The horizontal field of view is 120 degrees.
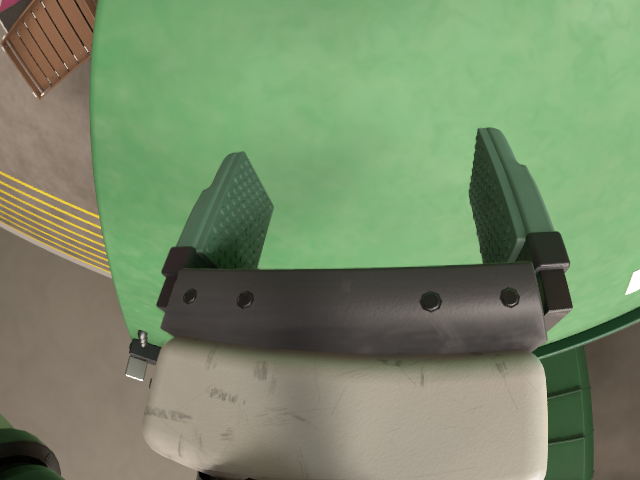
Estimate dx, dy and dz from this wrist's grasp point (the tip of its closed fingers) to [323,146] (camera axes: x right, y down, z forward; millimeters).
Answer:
(-14, -69, 185)

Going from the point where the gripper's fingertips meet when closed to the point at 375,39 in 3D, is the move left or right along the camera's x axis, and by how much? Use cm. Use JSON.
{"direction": "right", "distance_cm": 2.7}

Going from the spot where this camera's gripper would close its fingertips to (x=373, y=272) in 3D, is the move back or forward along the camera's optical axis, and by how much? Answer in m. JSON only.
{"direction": "back", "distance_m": 0.059}

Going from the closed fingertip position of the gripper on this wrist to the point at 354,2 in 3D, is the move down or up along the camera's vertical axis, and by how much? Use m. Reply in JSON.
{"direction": "up", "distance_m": 0.152}

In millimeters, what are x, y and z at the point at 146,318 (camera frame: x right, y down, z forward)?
(-664, 301, 1012)

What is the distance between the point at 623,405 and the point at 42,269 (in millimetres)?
8546

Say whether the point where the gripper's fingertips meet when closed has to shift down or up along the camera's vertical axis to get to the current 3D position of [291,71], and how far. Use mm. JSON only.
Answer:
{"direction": "up", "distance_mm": 119}

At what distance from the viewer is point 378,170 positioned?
333mm

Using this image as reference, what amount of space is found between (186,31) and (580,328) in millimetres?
1335

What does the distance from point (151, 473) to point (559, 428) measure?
451.6cm

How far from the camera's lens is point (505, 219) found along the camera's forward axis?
79mm

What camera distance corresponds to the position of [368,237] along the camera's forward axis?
0.444 meters

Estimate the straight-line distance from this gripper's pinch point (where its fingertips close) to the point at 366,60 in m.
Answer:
0.159

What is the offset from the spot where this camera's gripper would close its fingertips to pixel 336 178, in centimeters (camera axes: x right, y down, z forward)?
(0.1, -4.2, 22.3)

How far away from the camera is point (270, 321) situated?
2.64 inches

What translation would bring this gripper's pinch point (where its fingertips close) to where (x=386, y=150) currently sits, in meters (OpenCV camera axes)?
(0.052, -0.065, 0.181)

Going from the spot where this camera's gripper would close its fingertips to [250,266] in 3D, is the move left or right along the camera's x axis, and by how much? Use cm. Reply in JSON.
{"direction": "left", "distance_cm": 4.8}

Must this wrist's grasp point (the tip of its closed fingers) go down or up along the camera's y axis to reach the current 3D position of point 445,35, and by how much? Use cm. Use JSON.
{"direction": "up", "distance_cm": 13.7}

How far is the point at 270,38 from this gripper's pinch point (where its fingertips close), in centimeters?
17.4

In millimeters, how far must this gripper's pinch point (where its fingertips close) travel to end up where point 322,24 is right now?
162
